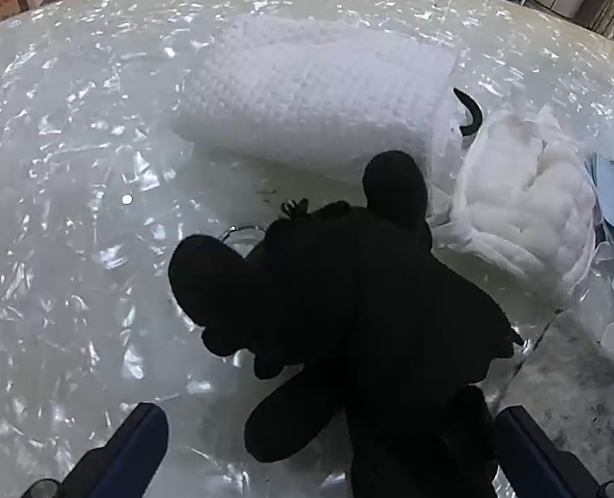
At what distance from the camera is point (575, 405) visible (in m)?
0.146

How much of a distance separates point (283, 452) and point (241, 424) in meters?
0.027

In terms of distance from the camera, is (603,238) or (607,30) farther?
(607,30)

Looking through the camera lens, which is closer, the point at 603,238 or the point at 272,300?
the point at 272,300

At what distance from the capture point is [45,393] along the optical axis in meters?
0.139

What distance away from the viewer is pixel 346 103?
6.04 inches

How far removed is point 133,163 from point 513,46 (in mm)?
347

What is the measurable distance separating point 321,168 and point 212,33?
180 mm

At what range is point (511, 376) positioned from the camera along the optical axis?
0.507 ft

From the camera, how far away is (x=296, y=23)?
0.180 meters

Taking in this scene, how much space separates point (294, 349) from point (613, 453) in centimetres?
17.0

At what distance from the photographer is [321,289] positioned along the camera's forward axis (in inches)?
4.58

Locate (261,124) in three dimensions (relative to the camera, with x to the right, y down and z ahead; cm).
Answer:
(-2.0, -5.3, 16.3)

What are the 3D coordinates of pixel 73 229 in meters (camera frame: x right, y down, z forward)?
(-0.118, -0.013, 0.178)

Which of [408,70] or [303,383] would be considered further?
[408,70]

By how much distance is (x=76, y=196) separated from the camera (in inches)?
7.37

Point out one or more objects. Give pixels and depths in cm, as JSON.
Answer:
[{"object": "black plush toy", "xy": [354, 310], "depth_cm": 11.6}]

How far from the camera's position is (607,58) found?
364 mm
